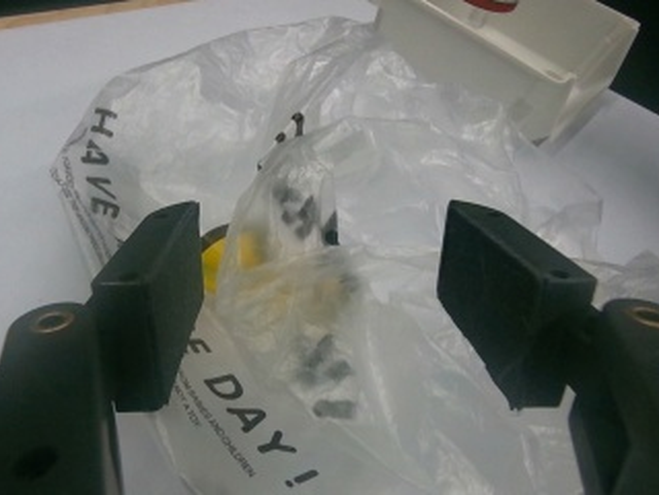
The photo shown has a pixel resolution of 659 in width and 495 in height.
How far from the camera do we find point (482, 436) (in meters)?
0.15

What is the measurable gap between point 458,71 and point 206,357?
335 millimetres

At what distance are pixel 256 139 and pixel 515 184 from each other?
17.3 cm

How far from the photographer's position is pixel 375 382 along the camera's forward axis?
0.537 ft

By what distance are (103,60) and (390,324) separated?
0.32m

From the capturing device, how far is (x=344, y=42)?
265 millimetres

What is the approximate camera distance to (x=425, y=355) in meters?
0.16

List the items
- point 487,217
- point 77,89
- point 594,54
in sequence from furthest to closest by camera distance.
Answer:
point 594,54 > point 77,89 > point 487,217

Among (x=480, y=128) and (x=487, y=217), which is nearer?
(x=487, y=217)

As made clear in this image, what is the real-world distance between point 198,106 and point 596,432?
0.22 meters

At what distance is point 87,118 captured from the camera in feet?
0.70

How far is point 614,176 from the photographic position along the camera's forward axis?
0.46m

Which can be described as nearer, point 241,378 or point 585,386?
point 585,386

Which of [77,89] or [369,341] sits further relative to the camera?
[77,89]

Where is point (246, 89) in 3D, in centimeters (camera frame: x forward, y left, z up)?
(24.9, 4.7, 8.9)

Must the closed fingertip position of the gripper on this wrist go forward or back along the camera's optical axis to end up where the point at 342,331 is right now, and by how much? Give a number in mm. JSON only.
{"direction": "forward", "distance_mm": 65}

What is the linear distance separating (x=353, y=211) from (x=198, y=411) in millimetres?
158

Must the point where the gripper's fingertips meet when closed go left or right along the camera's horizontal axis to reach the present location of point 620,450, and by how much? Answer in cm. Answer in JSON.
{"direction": "right", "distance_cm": 4.4}

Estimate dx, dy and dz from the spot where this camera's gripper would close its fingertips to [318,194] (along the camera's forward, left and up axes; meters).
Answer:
(0.081, 0.001, 0.018)

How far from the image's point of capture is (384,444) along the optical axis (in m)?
0.15

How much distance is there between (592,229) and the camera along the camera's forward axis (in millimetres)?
274

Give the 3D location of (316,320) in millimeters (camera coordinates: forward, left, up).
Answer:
(168, 5, -27)

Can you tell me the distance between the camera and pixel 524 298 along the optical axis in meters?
0.08

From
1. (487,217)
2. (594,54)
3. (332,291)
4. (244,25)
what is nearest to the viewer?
(487,217)

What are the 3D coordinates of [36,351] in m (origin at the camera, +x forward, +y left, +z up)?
(0.062, 0.043, -0.015)

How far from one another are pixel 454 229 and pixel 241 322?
79 millimetres

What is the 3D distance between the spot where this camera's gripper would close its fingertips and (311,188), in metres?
0.08
